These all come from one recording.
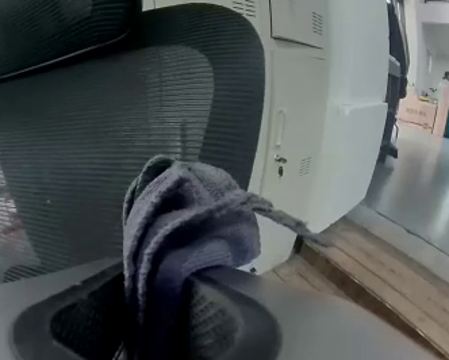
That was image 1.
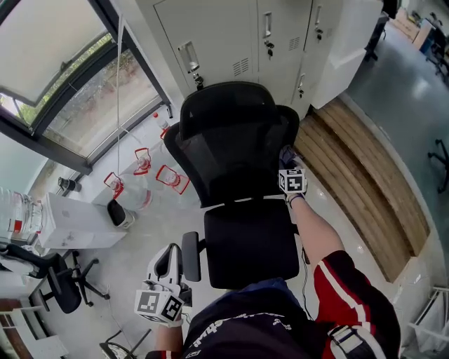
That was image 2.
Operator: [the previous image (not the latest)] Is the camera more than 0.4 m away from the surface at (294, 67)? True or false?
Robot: True
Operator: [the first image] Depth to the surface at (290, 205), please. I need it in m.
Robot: 0.774 m
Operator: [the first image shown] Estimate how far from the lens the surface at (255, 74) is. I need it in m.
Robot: 0.157 m
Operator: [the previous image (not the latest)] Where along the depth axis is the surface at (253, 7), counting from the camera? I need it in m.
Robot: 0.400 m
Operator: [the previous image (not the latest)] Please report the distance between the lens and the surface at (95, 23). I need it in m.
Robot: 0.116 m
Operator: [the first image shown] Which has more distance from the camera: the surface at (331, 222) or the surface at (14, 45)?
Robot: The surface at (331, 222)
